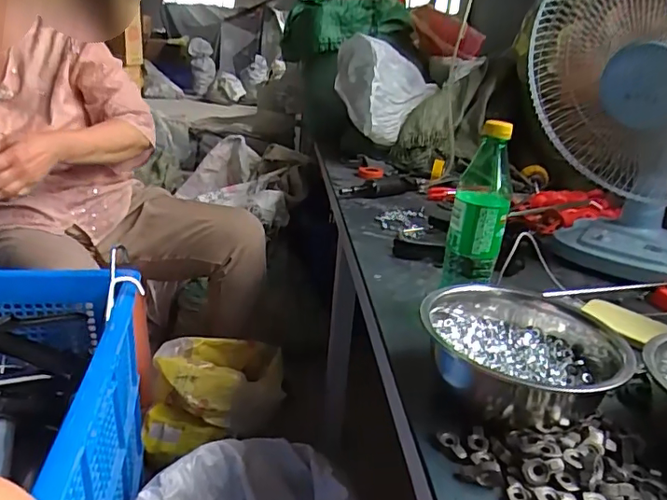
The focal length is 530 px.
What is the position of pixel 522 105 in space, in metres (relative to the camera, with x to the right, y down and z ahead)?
(0.409, -0.312, 1.137)

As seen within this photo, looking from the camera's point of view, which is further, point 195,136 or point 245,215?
point 195,136

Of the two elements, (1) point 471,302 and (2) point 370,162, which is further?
(2) point 370,162

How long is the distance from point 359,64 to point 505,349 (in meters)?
0.868

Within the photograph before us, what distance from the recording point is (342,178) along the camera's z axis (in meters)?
1.225

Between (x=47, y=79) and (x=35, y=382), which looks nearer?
(x=35, y=382)

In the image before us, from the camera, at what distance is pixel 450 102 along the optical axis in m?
1.235

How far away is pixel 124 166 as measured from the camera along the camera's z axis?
3.689ft

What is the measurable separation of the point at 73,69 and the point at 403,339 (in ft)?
2.901

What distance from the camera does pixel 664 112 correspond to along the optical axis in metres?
0.704

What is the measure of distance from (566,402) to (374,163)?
92.0 centimetres

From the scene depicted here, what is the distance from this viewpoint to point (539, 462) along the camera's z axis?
397 millimetres

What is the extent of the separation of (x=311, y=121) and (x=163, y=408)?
3.060ft

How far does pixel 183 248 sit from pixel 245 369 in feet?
1.000

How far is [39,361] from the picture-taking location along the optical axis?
75.9 centimetres

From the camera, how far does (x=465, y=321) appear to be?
542 millimetres

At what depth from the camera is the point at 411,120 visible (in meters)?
1.235

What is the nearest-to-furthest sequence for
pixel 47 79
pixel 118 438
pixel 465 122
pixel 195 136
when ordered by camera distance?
1. pixel 118 438
2. pixel 47 79
3. pixel 465 122
4. pixel 195 136

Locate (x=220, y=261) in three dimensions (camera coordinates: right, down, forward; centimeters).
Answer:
(-24.8, 2.5, 115.5)

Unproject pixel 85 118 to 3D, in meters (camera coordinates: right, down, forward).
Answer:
(-0.516, -0.275, 1.096)

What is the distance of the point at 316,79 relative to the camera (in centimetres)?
141.4

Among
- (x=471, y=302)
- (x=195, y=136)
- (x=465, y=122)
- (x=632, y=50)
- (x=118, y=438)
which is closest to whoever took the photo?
(x=471, y=302)

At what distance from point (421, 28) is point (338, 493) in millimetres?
1130
